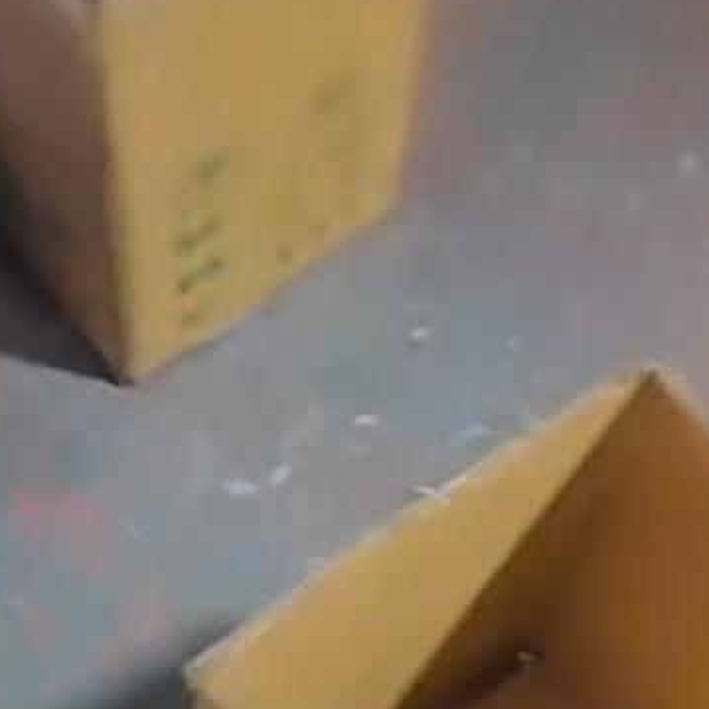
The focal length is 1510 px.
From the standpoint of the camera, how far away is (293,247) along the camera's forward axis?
1.160m

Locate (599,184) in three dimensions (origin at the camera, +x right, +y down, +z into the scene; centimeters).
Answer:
(19.1, -13.2, 117.6)

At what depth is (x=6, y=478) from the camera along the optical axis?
1.095 m

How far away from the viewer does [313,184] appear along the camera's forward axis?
113.2 cm

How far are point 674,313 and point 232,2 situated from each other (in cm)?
42.1

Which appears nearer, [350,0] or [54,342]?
[350,0]

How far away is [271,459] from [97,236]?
0.205m

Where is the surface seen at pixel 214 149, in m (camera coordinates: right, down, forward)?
(-0.103, -0.150, 1.099)

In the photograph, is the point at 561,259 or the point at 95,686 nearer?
the point at 95,686

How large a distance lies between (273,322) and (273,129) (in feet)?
0.565

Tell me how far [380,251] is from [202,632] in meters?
0.317

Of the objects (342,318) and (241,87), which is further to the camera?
(342,318)

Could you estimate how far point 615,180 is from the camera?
1175mm

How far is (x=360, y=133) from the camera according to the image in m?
1.112

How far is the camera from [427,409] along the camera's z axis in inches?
47.43

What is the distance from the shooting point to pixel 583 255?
1.202m

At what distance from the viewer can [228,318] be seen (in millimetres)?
1198

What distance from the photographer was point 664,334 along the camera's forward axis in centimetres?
117.9

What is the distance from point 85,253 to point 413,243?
0.268m

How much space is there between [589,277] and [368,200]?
19.3 cm

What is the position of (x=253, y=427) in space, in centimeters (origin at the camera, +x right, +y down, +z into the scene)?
(-7.3, 5.2, 110.0)
